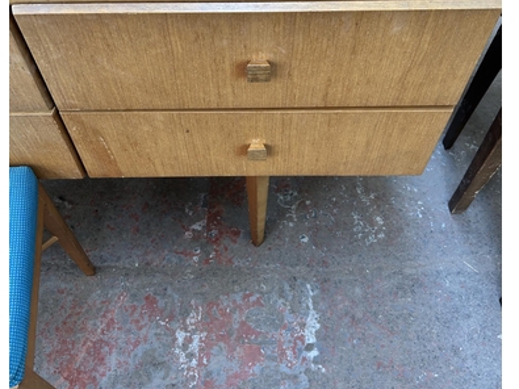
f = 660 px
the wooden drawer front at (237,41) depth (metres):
0.930
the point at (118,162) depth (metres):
1.146
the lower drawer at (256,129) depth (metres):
1.083
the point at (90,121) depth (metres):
1.054
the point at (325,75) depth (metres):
0.986
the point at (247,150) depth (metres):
1.120
